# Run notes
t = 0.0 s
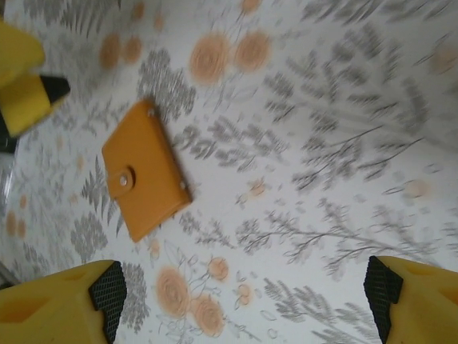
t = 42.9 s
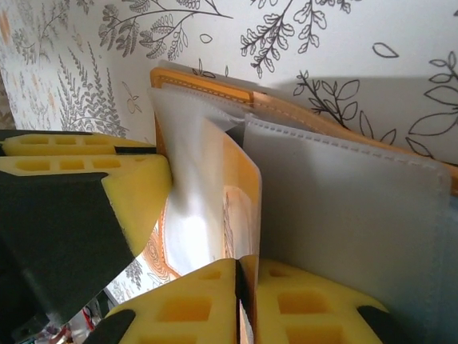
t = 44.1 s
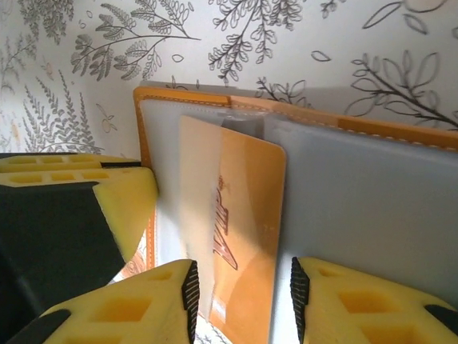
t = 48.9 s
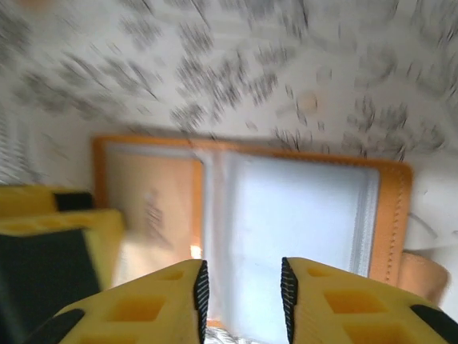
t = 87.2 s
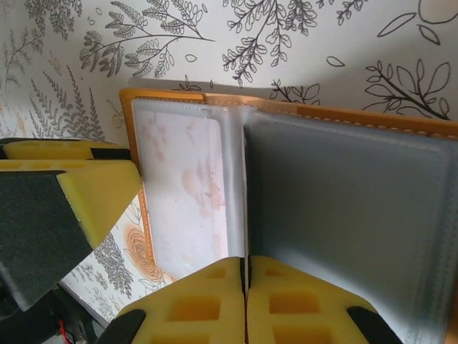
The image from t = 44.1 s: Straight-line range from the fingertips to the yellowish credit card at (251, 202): 2.1 centimetres.
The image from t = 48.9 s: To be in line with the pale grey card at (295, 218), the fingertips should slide 2.5 centimetres right.
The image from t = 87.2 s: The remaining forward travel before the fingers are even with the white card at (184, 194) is 4.9 centimetres.
